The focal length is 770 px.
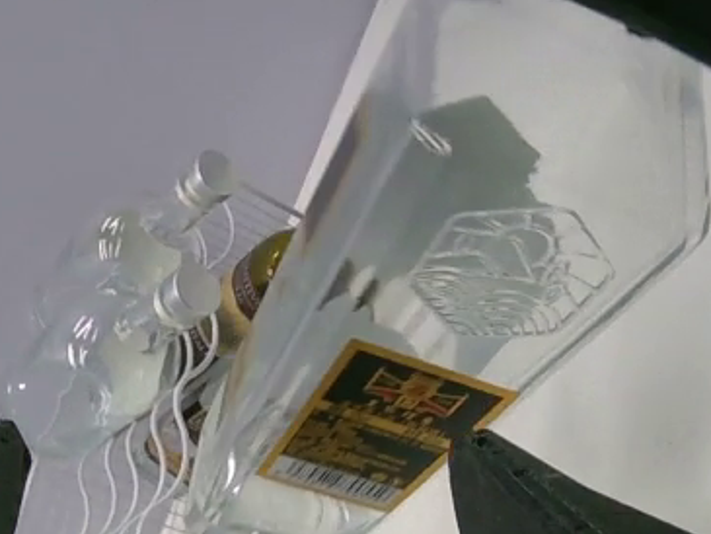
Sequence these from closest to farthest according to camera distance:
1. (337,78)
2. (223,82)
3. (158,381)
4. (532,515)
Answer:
(532,515)
(158,381)
(223,82)
(337,78)

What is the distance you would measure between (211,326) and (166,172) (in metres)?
0.240

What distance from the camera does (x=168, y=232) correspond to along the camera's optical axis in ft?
1.787

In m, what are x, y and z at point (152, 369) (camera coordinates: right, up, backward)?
(-0.146, -0.073, -0.533)

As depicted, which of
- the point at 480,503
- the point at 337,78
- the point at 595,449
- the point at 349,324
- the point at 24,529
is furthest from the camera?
the point at 337,78

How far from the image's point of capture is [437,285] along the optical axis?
0.161 meters

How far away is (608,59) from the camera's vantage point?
0.141m

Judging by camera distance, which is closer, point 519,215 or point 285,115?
point 519,215

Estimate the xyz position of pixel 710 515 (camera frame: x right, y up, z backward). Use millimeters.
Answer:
(131, -93, -288)

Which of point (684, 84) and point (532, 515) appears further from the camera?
point (684, 84)

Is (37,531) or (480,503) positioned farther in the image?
(37,531)

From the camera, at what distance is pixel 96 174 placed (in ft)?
2.281

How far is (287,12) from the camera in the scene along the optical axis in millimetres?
812

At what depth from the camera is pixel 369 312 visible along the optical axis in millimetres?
166

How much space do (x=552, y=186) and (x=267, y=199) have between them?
0.649m

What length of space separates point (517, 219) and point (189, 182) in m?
0.380

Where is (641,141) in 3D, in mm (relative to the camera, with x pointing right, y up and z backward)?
(51, 22, -146)

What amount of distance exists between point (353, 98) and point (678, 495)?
573mm

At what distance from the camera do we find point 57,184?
0.676 meters

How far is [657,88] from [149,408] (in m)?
0.454

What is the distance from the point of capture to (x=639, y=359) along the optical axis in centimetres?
35.0

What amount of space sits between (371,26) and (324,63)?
73mm

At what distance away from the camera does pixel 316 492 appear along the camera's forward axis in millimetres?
220
